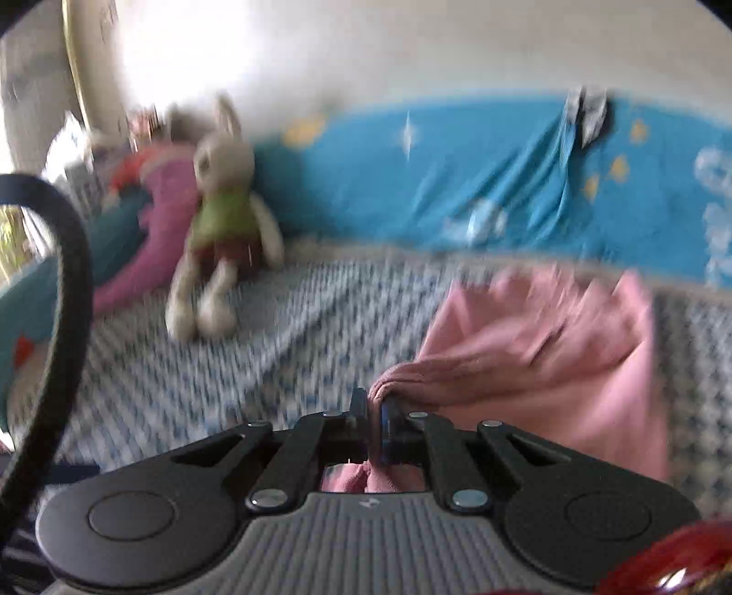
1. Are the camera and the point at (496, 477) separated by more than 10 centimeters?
No.
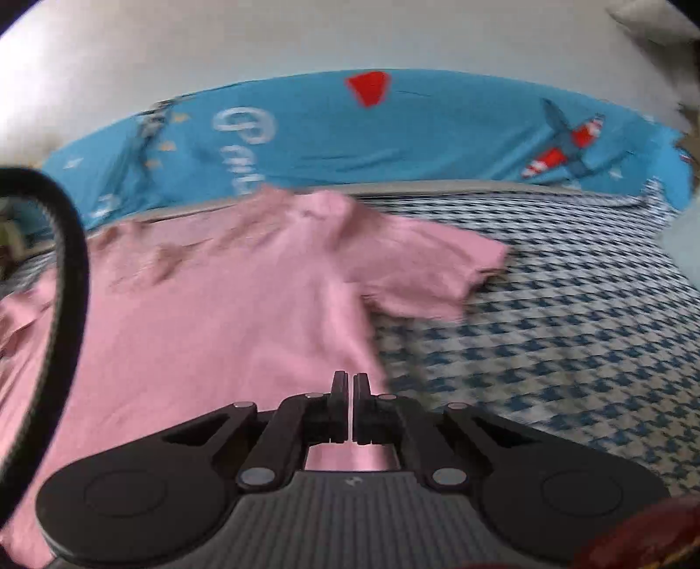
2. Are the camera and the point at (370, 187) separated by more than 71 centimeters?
No.
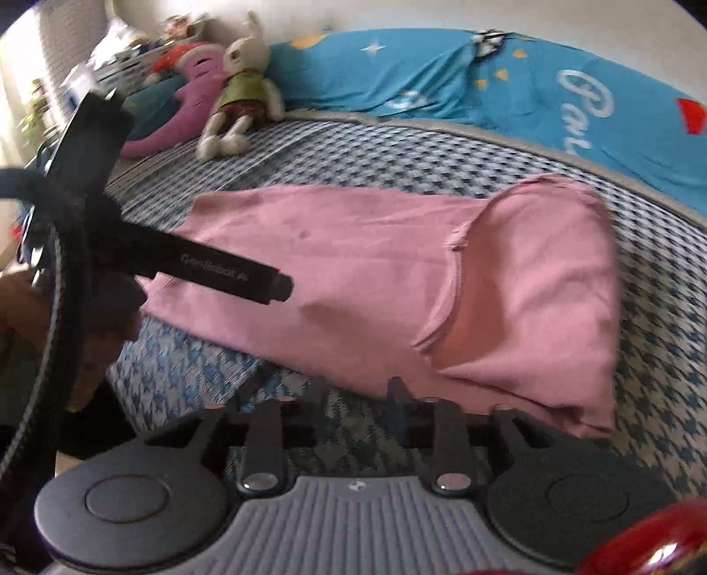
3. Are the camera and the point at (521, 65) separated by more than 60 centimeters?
No.
